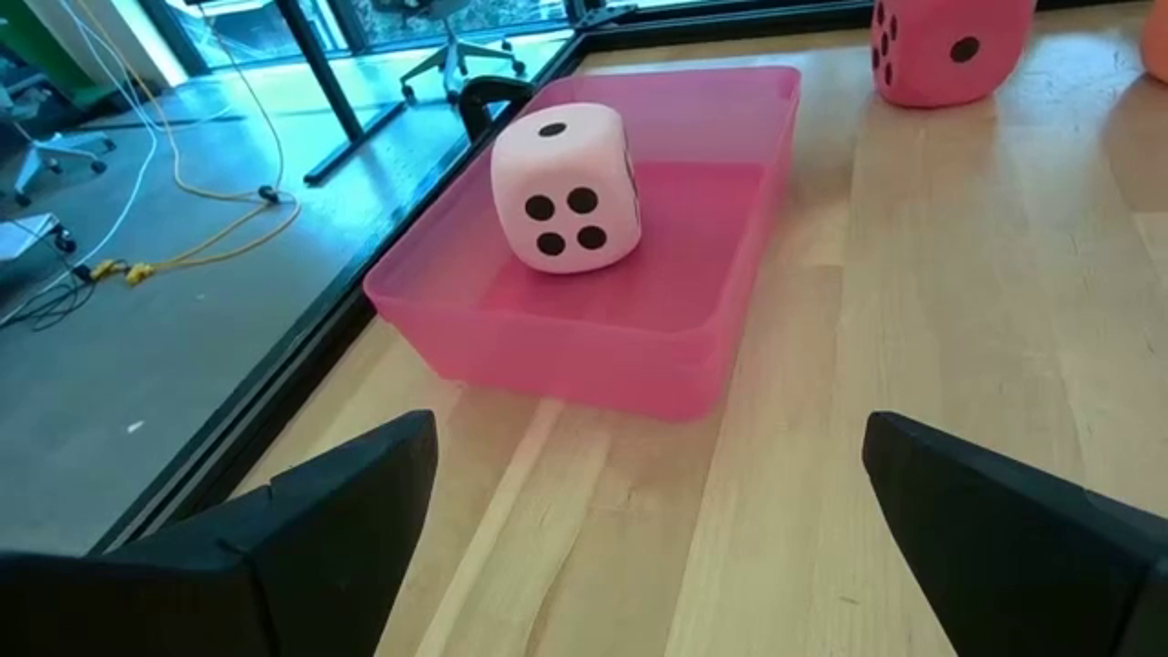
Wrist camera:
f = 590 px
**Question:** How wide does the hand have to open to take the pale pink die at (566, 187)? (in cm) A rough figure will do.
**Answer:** about 8 cm

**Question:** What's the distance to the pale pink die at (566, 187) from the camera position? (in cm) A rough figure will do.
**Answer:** about 33 cm

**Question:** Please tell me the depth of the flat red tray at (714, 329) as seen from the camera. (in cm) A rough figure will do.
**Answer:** about 23 cm

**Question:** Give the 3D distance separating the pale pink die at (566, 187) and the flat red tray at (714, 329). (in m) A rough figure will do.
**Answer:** about 0.14 m

